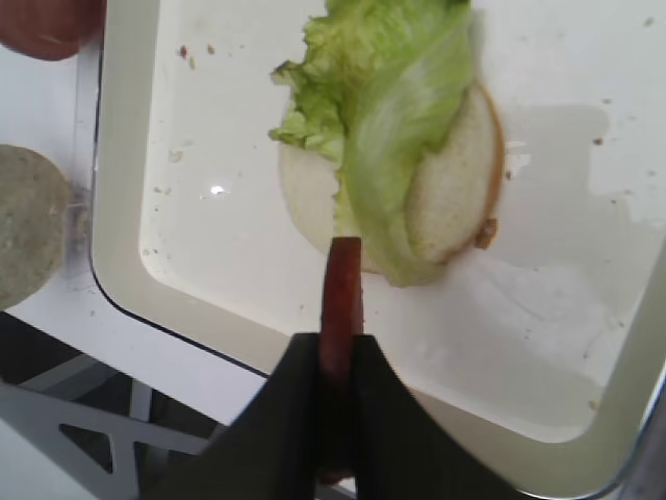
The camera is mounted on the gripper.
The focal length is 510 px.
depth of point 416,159 19.1cm.
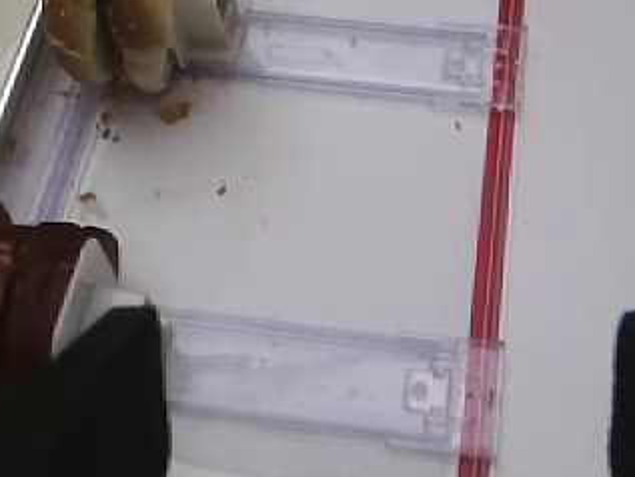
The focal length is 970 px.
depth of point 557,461 32.7cm.
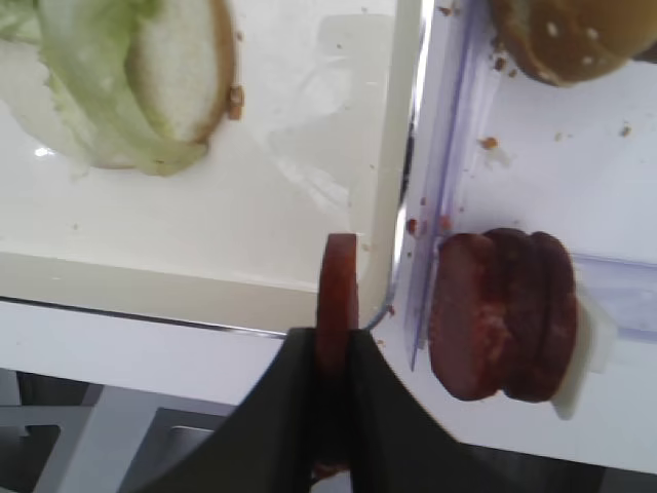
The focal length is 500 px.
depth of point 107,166 19.6cm.
